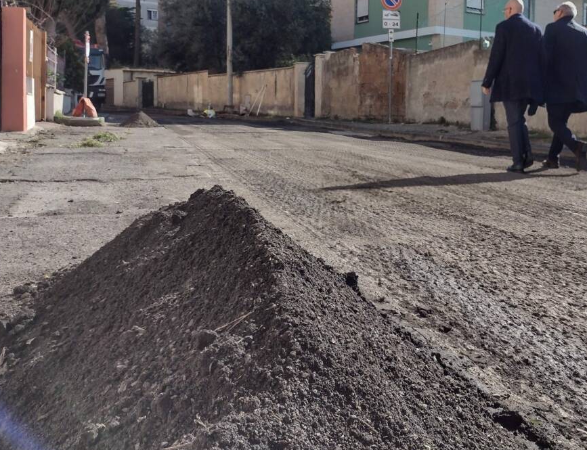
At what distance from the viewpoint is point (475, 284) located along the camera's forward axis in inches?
142

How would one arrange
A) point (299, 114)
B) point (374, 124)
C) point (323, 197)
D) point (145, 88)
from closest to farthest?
point (323, 197)
point (374, 124)
point (299, 114)
point (145, 88)

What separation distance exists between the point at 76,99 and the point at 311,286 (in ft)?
100

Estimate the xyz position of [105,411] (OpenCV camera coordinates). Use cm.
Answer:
(-52, 51, 193)

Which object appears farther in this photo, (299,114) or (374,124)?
(299,114)

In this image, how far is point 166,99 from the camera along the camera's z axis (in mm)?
45917

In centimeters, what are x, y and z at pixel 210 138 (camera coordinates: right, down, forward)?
(-175, -184, 1485)

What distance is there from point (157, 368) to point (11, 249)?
2934 mm

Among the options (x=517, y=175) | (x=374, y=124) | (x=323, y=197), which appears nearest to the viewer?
(x=323, y=197)

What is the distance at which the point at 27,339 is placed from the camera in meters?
2.84

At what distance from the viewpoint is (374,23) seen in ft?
128

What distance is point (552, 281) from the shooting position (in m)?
3.66

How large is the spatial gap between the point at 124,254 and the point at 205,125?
18.5 meters

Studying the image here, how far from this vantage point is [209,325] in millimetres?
2176

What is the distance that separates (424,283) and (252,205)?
2456 millimetres

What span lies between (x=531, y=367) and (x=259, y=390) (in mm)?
1282

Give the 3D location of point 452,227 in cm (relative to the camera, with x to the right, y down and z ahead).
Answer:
(114, 2, 496)

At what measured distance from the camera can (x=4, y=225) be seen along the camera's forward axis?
5.33 m

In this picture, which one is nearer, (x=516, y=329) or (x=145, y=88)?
(x=516, y=329)

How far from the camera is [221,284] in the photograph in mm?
2426

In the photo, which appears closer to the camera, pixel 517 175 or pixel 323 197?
pixel 323 197

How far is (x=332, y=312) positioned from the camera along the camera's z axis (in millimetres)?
2268

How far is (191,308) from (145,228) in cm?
124
